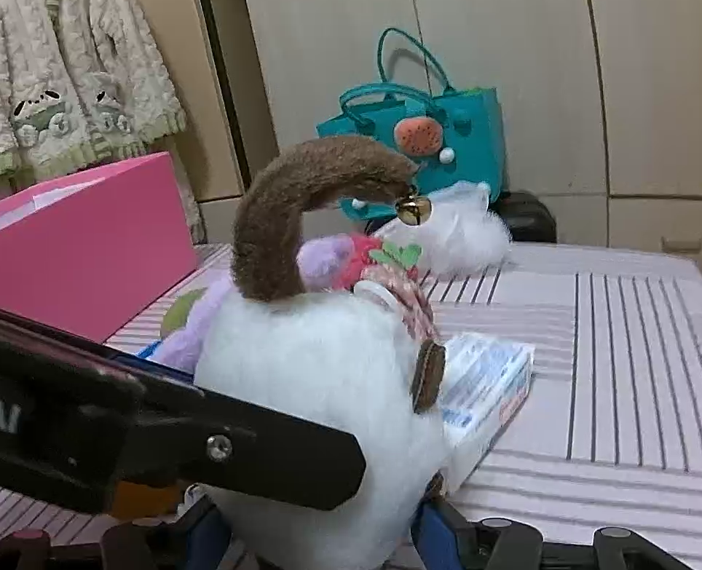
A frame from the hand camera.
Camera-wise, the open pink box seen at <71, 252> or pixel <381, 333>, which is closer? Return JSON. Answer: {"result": "pixel <381, 333>"}
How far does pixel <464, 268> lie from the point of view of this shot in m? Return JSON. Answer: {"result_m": 0.357}
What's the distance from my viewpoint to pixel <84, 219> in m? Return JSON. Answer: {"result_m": 0.350}
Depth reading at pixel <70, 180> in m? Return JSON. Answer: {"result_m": 0.488}
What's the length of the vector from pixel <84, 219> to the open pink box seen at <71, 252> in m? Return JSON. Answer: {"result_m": 0.027}
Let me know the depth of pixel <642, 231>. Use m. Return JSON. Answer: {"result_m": 1.057}
